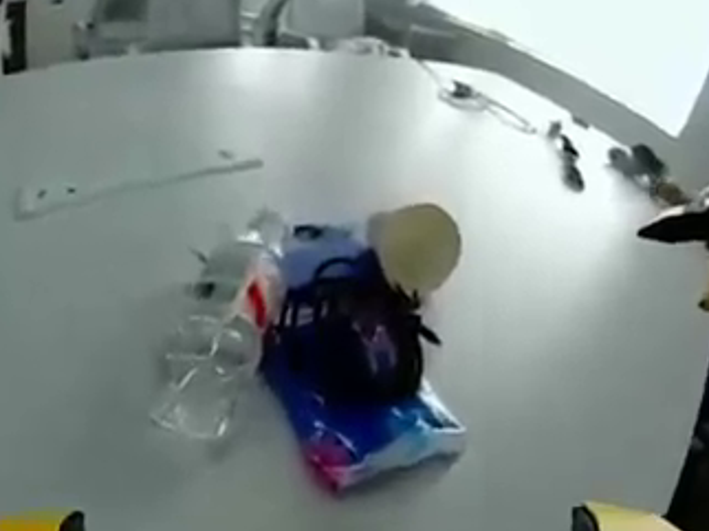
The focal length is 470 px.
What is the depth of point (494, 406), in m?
0.338
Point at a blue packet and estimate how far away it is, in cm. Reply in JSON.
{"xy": [375, 430], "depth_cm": 28.1}
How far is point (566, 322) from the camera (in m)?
0.442
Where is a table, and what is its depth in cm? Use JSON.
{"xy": [7, 327], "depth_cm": 29.2}
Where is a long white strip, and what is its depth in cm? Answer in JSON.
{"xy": [139, 186], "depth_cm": 46.0}
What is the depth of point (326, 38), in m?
1.906
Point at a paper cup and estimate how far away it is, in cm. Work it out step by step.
Pixel: (417, 243)
Endpoints: (402, 207), (436, 286)
Size in the image = √((436 - 402)² + (286 - 207)²) = 86 px
Actual size ≈ 6.8 cm
Distance from the camera = focal length × actual size / size in the image = 470 × 6.8 / 86 = 37.2 cm
